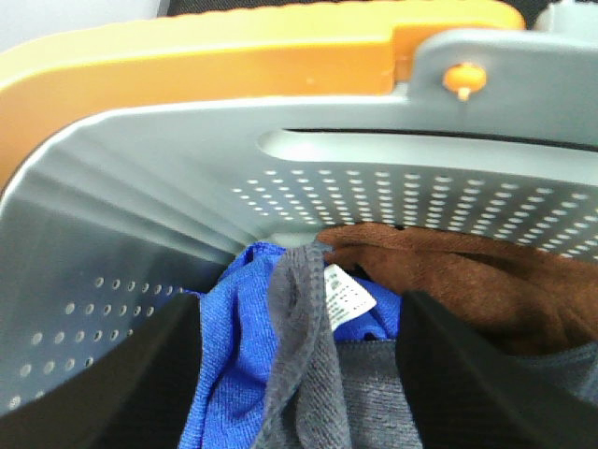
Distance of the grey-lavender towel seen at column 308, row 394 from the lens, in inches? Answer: 5.8
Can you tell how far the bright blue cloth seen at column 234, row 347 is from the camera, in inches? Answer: 7.4
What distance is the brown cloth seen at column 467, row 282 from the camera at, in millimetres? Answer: 204
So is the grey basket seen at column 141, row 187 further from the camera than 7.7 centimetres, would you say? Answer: Yep.
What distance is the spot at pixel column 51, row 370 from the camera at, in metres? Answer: 0.158
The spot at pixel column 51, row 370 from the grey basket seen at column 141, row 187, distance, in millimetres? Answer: 69
